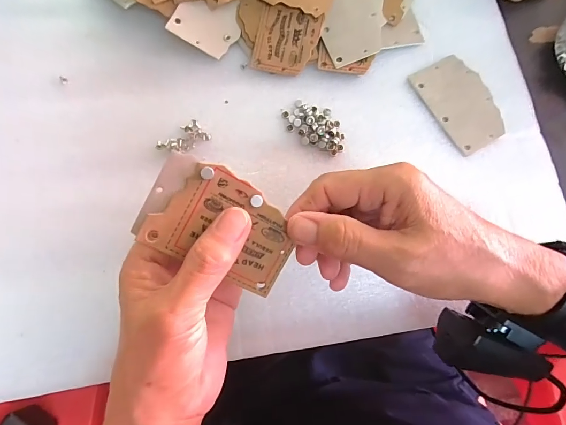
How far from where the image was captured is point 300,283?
26.2 centimetres

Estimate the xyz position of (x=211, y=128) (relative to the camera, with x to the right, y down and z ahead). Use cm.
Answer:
(-6.1, -7.1, 29.1)

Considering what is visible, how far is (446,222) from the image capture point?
172mm

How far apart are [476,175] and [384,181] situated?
152mm

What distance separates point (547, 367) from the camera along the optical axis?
223 millimetres

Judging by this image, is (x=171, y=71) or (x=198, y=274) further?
(x=171, y=71)

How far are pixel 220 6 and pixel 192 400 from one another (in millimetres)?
304

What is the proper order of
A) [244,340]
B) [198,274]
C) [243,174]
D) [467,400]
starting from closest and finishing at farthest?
[198,274] → [244,340] → [243,174] → [467,400]

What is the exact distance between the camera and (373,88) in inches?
11.80

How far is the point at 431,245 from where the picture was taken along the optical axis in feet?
0.56

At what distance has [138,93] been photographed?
298mm

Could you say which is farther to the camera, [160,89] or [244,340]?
[160,89]

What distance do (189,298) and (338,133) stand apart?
187 millimetres

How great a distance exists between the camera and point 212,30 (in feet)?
0.99

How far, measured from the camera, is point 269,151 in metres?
0.29

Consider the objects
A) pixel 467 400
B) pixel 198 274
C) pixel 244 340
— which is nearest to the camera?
pixel 198 274

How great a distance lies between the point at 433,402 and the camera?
0.33 m

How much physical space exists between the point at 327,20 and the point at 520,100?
18.5 cm

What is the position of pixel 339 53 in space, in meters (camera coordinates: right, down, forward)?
(0.049, -0.139, 0.299)

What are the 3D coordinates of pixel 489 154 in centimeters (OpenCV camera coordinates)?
(17.4, -4.8, 28.8)

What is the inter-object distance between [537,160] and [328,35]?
0.684ft

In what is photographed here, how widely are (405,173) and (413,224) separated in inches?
1.05
